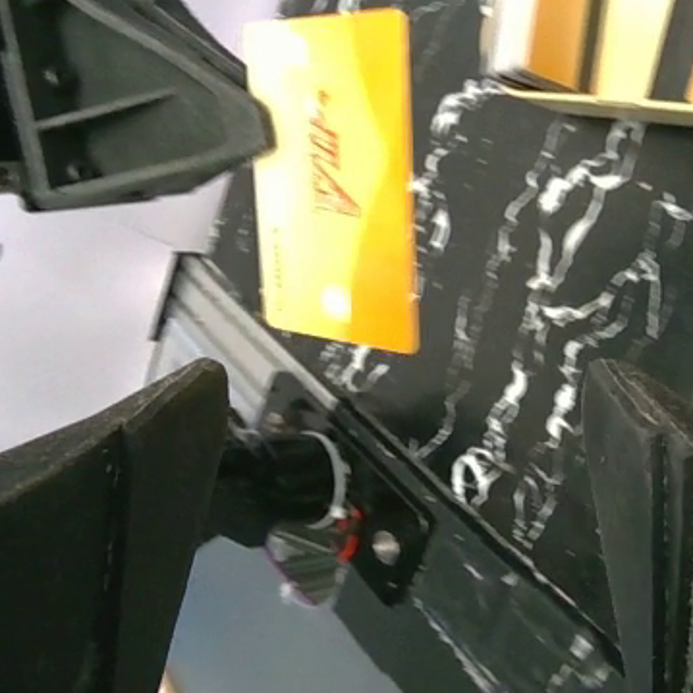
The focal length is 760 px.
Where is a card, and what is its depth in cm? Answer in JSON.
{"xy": [331, 76], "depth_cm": 19.1}
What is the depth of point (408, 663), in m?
0.47
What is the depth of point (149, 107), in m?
0.22
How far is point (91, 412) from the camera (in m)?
0.74
